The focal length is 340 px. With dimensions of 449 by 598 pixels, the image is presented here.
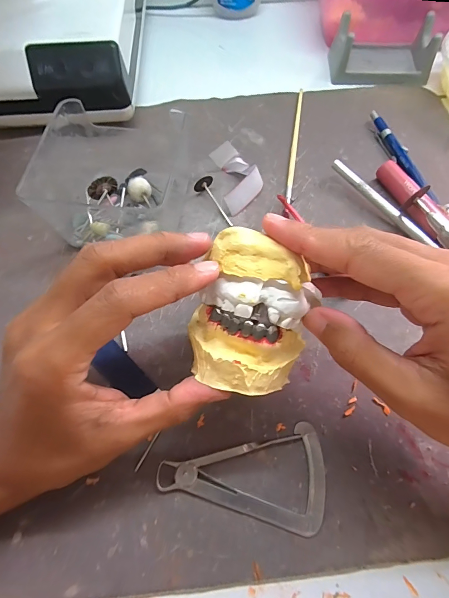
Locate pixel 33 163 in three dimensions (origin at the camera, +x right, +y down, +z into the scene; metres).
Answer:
(-0.127, -0.090, 0.236)

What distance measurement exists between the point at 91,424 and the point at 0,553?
0.11 metres

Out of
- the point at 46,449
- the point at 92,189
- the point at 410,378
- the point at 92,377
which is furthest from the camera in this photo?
the point at 92,189

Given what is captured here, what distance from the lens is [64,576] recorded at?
18.5 centimetres

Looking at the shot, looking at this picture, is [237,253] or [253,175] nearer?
[237,253]

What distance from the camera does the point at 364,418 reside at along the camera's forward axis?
21.6 cm

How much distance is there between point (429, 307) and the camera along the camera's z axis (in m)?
0.13

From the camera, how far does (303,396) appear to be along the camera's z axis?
0.730 ft

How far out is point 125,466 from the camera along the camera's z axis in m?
0.21

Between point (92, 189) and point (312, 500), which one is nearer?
point (312, 500)

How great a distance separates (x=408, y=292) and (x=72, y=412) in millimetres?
149

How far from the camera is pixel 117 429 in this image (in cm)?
16.3

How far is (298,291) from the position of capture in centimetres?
16.0

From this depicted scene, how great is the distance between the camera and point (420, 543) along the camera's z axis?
0.606 ft

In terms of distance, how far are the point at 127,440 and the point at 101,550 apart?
8.0 cm

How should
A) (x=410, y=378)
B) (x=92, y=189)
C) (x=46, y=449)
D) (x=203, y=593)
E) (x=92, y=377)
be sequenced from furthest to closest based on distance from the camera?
(x=92, y=189) → (x=92, y=377) → (x=203, y=593) → (x=46, y=449) → (x=410, y=378)

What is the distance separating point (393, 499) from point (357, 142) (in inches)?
11.59

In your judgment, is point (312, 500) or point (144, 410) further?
point (312, 500)

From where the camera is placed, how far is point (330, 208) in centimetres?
28.9

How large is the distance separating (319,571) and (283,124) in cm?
34.9

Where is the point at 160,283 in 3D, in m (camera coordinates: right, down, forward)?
(-0.026, -0.006, 0.144)

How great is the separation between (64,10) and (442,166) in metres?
0.37

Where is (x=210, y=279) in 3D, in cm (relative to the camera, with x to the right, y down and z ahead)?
(-0.6, -0.8, 15.4)
